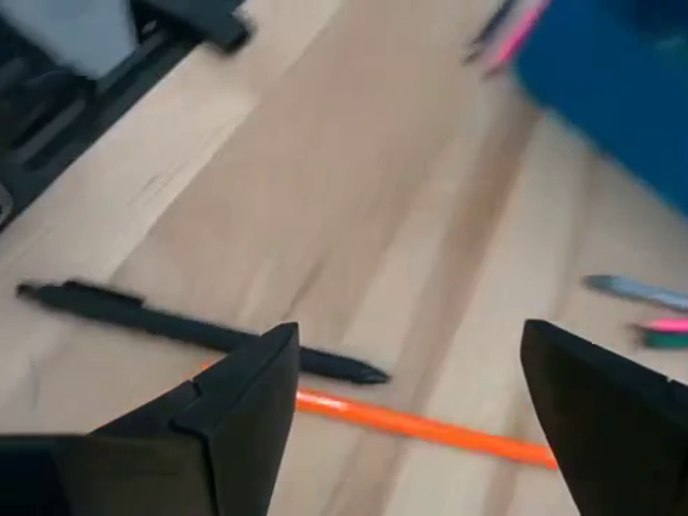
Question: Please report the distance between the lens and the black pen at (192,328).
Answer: 18.3 centimeters

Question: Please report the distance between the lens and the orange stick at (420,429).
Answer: 19.0 centimeters

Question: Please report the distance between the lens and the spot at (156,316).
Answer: 18.1 centimeters

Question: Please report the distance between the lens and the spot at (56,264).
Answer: 18.6 centimeters

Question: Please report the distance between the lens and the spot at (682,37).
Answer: 35.7 centimeters

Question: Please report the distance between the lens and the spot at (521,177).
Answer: 26.2 centimeters

